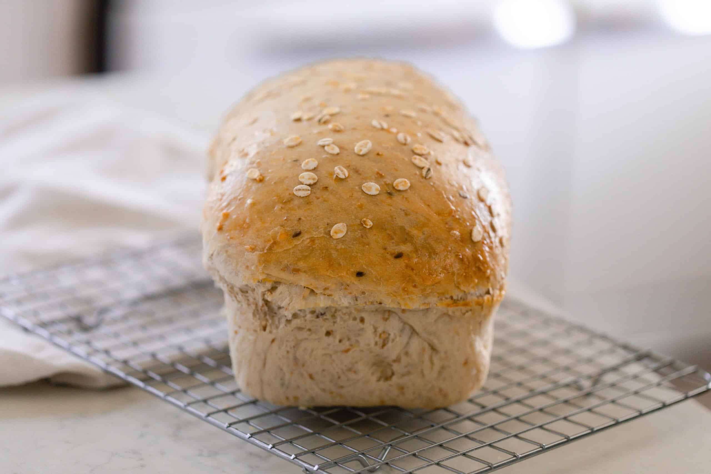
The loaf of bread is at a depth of 45 centimetres.
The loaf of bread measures 13 centimetres across.
